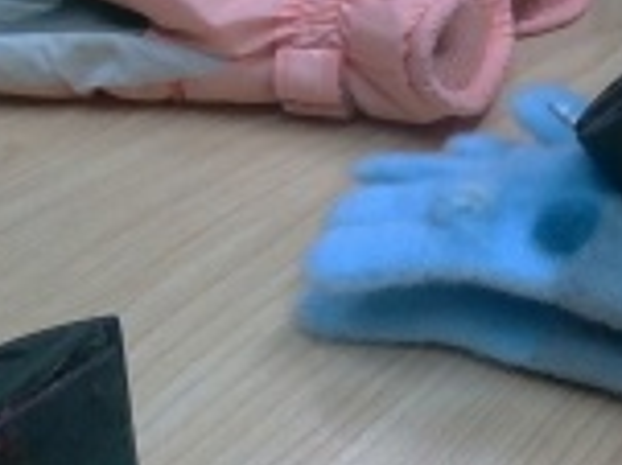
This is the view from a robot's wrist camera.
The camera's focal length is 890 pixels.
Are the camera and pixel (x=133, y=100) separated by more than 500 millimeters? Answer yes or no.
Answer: No
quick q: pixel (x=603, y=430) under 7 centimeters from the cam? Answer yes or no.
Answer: No
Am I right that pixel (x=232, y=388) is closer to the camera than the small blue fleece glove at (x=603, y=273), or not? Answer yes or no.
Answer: No
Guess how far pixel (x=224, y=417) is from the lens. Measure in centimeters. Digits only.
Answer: 18.7
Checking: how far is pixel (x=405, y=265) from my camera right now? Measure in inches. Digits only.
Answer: 7.3
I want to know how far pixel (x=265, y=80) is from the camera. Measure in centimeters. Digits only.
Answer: 29.3
